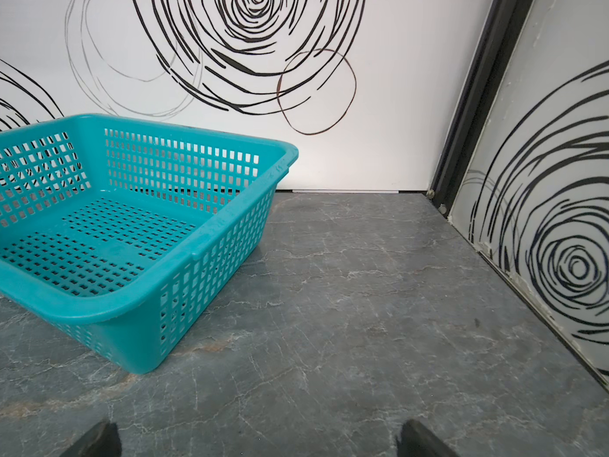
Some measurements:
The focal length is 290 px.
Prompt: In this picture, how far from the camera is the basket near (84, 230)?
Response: 33.3 cm.

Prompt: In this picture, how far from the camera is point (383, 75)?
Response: 47.8 cm.

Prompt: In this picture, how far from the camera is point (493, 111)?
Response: 45.9 cm.

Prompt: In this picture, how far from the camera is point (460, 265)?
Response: 35.3 cm.

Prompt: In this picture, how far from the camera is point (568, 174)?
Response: 35.1 cm.

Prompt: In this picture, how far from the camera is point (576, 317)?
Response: 33.6 cm.

